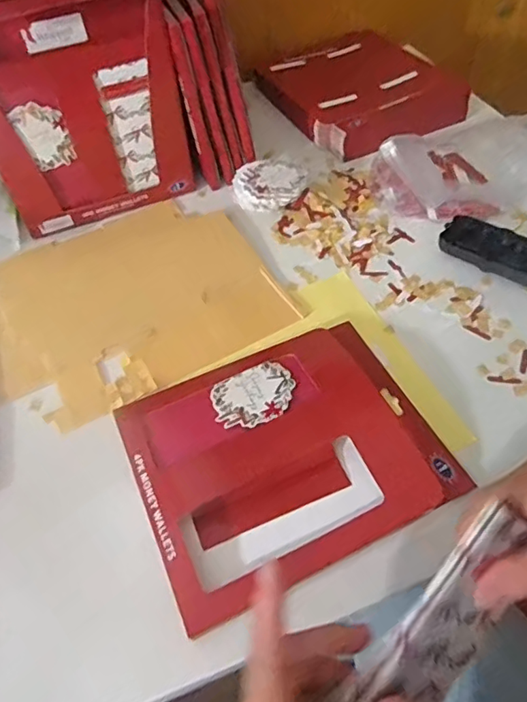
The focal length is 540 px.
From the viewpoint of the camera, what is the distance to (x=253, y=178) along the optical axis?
2.026 feet

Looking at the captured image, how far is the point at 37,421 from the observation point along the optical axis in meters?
0.48

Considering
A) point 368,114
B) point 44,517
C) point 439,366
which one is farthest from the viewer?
point 368,114

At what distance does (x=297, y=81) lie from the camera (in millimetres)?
752

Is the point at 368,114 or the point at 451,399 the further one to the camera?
the point at 368,114

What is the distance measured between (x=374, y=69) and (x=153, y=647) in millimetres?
752

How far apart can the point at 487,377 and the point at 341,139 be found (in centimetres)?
36.3

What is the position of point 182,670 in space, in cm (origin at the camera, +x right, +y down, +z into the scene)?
(-6.5, 25.8, 43.5)

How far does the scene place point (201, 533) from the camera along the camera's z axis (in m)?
0.41

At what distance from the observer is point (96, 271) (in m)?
0.59

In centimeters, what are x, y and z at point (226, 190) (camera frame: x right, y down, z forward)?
(-4.6, -20.1, 67.1)

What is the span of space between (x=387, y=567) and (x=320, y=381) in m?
0.16

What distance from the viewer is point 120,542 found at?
464 millimetres

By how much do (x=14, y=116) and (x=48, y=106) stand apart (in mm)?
33

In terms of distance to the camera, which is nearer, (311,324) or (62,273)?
(311,324)

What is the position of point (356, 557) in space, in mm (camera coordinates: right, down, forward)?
(62, 138, 360)

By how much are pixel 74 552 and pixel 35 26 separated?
0.47m

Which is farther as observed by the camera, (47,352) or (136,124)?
(136,124)

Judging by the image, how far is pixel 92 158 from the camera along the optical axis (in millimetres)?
585

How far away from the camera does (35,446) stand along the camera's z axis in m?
0.47

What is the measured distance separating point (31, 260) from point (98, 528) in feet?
1.04

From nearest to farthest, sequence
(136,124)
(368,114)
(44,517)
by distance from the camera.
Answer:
(44,517), (136,124), (368,114)

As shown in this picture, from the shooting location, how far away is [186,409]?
1.511 ft
